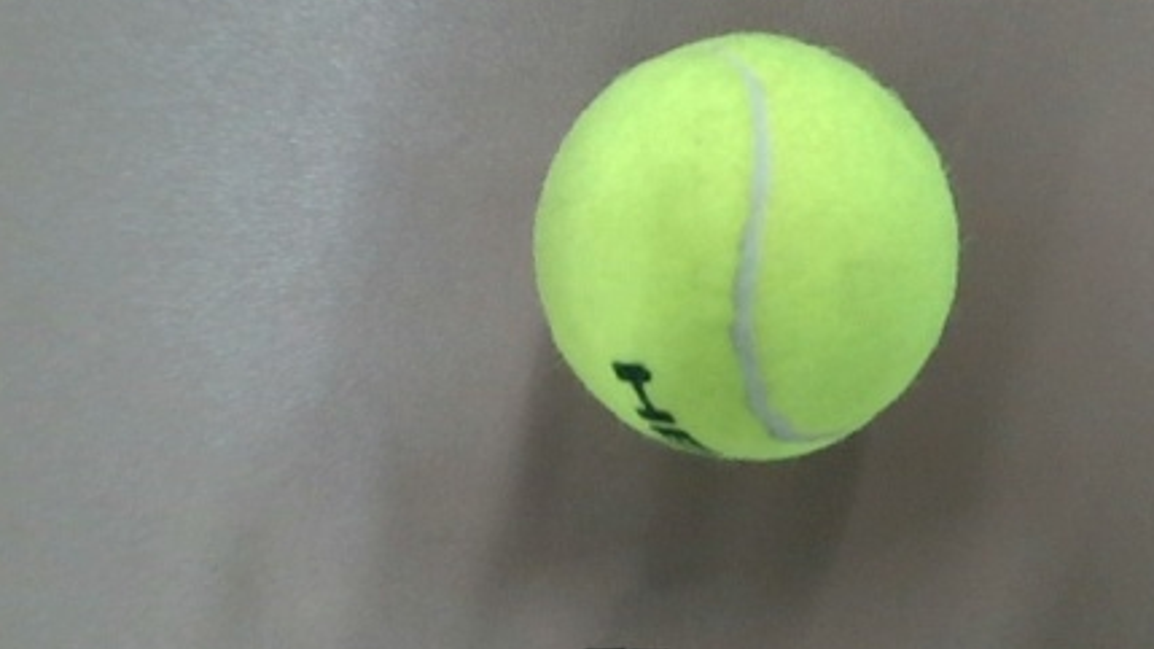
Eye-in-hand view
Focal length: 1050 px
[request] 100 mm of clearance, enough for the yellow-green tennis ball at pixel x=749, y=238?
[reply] yes
